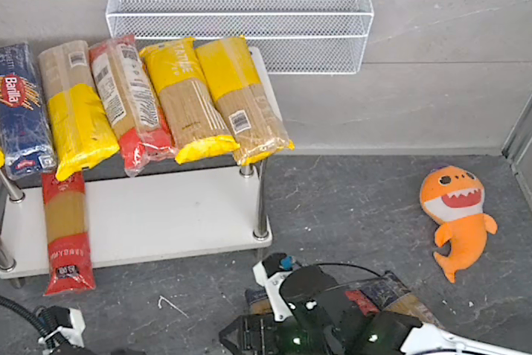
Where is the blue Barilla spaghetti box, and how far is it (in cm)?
(26, 138), 70.9 cm
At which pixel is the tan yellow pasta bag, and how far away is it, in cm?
(82, 132), 72.9 cm
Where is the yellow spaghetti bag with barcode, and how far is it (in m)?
(253, 123), 0.739 m
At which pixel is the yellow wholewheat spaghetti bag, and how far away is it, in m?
(190, 106), 0.762 m
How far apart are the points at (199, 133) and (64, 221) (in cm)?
40.0
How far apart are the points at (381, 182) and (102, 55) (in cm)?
65.7
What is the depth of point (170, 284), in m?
1.021
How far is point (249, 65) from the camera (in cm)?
83.8
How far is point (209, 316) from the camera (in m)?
0.980
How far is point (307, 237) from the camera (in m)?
1.092
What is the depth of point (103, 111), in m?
0.778
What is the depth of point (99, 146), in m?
0.717
